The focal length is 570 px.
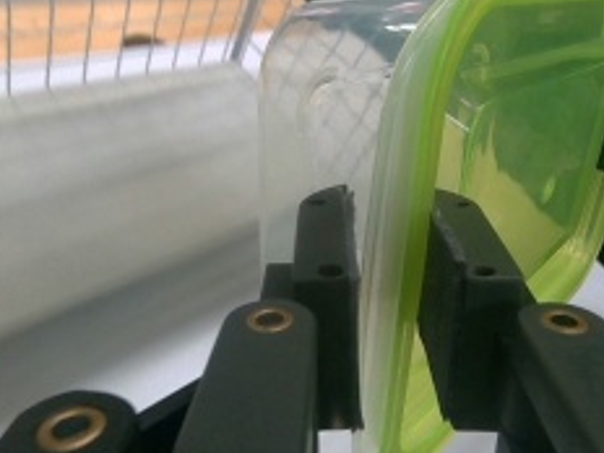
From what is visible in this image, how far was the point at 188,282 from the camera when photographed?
355mm

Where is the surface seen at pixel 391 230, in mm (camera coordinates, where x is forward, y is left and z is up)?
(100, -16, -1)

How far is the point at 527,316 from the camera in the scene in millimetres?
76

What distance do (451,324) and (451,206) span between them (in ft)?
0.088

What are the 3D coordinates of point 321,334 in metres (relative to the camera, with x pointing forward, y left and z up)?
(0.083, -0.003, -0.016)

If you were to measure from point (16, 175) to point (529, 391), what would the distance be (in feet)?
1.110

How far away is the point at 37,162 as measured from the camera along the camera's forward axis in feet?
1.162

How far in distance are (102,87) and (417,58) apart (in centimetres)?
36.9

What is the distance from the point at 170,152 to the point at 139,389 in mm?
170

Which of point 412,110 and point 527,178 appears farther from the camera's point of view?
point 527,178

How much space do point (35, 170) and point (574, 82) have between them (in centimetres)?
30.0

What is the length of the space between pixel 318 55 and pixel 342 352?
0.364 feet

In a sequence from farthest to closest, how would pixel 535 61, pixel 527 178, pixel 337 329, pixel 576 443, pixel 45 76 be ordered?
pixel 45 76 > pixel 527 178 > pixel 535 61 > pixel 337 329 > pixel 576 443

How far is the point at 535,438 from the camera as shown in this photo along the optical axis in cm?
7.2

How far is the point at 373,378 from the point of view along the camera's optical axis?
4.26 inches

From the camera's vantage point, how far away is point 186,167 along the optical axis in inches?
15.63

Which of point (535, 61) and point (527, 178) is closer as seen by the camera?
point (535, 61)

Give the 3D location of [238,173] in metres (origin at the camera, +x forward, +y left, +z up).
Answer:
(0.414, 0.045, 0.038)

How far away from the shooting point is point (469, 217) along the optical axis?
0.100m

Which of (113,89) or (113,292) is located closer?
(113,292)

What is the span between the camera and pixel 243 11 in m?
0.489

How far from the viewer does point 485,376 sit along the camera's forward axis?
8.5cm

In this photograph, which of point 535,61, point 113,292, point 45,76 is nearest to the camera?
point 535,61
